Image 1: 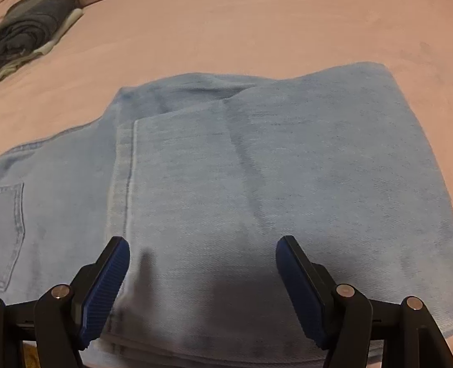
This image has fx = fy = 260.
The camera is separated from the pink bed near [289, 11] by 0.26 m.
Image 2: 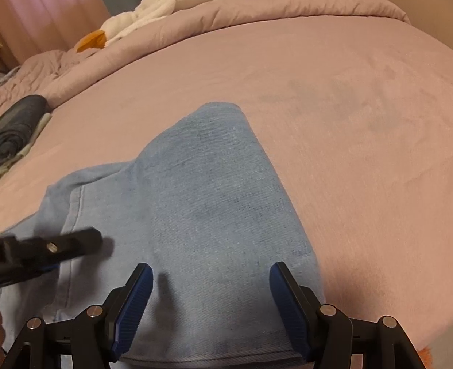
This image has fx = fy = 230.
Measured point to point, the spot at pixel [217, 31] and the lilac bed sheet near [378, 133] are 0.49 m apart.
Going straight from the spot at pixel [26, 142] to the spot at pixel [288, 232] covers 0.66 m.
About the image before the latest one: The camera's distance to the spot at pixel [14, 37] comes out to 0.33 m.
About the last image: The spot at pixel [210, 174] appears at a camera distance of 0.15 m.
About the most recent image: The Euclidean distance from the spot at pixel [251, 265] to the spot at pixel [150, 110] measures 0.25 m.
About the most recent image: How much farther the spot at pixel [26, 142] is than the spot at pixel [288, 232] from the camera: 0.30 m.
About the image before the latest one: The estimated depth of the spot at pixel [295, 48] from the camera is 0.21 m.
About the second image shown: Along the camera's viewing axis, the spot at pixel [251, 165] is 0.15 m out.
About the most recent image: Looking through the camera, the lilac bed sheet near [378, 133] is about 0.16 m away.
